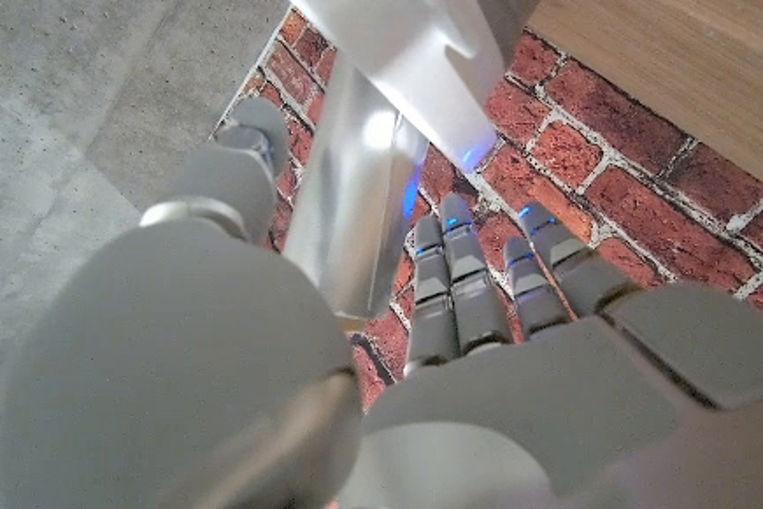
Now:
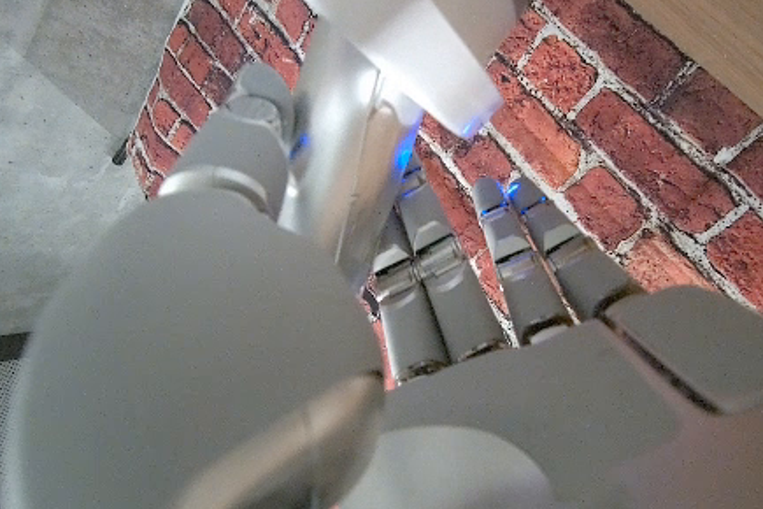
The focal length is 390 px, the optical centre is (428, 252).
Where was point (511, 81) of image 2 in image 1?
[520, 162]
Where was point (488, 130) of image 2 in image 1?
[500, 206]
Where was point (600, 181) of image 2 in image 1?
[614, 251]
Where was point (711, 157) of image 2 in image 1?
[723, 224]
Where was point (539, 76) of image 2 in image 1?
[547, 156]
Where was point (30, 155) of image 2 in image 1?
[74, 240]
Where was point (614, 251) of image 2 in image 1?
hidden
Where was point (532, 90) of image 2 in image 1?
[541, 169]
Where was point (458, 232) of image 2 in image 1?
hidden
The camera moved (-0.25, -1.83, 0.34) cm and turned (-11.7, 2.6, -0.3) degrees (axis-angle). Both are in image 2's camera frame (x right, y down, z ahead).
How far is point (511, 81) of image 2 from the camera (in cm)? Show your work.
Match in image 1: (520, 162)
Lens distortion: small, but non-square pixels can throw off triangulation
Depth ≈ 51.9 cm
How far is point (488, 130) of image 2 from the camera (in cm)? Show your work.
Match in image 1: (500, 206)
Lens distortion: small, but non-square pixels can throw off triangulation
Depth ≈ 53.0 cm
